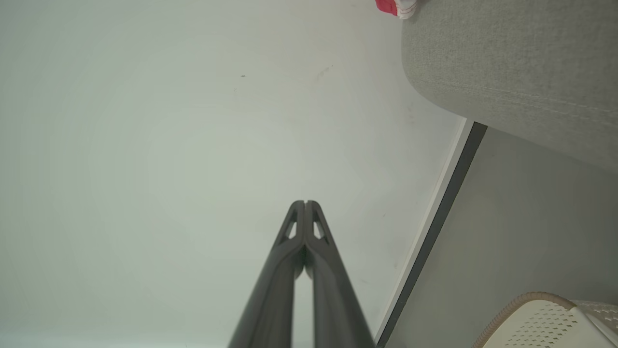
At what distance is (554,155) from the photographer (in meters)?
0.425

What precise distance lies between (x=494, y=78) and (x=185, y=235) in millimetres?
751

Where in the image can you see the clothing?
(396,7)

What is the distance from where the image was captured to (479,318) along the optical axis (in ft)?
1.858

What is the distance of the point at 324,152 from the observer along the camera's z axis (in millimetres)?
588

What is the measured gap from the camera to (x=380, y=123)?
1.843 ft

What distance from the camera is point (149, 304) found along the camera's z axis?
31.92 inches

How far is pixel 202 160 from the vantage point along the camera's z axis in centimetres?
57.8

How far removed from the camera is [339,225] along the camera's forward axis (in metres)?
0.699

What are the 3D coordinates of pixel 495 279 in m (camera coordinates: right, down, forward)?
(0.445, 0.205, 0.534)

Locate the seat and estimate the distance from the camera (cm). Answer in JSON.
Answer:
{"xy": [522, 62], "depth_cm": 16.2}

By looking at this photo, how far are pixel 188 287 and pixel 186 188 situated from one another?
15.31 inches

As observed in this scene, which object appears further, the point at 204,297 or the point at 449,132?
the point at 204,297

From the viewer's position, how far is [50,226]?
62.6 cm

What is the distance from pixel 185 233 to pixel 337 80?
1.924 ft

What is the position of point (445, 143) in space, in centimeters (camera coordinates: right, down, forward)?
(35.7, -12.7, 59.7)

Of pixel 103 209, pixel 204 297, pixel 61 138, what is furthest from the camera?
pixel 204 297

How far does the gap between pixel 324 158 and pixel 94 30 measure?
0.542 meters
